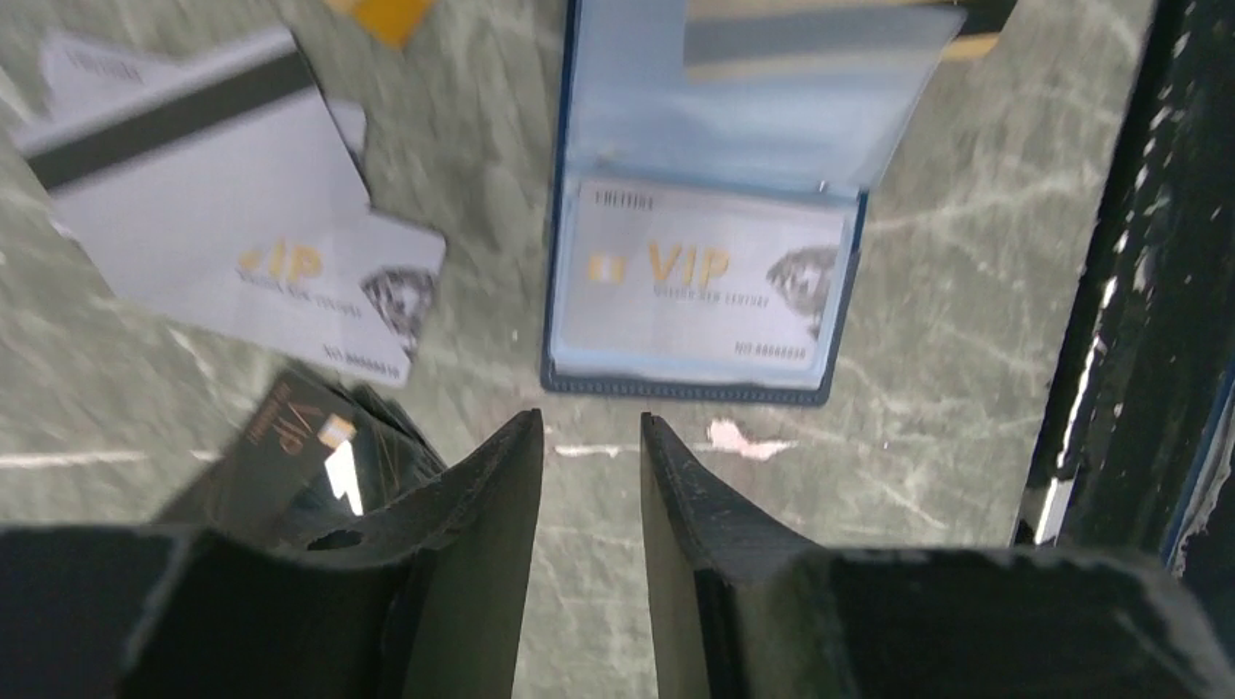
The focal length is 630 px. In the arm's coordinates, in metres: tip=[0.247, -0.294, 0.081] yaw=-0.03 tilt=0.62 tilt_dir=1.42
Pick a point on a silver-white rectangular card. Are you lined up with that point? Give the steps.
Silver-white rectangular card: at (705, 273)
Where the gripper would land if it went straight down: (582, 355)
Gap right in the picture ~ 0.039 m
Gap up in the picture ~ 0.027 m
Picture right, in the arm's axes = (cos(yaw), sin(yaw)) = (cos(-0.03), sin(-0.03)) = (1.000, -0.030)
Picture up, in the arm's axes = (-sin(yaw), cos(yaw)) = (0.030, 1.000)
Move = gap right * picture right + gap up * picture up = 0.039 * (1.000, -0.030) + 0.027 * (0.030, 1.000) = (0.040, 0.026) m
Target = tip + move = (0.247, -0.294) + (0.040, 0.026) = (0.287, -0.268) m
Distance to move = sqrt(0.040**2 + 0.026**2) = 0.048 m
Lined up (within 0.02 m)? 0.048 >= 0.02, so no
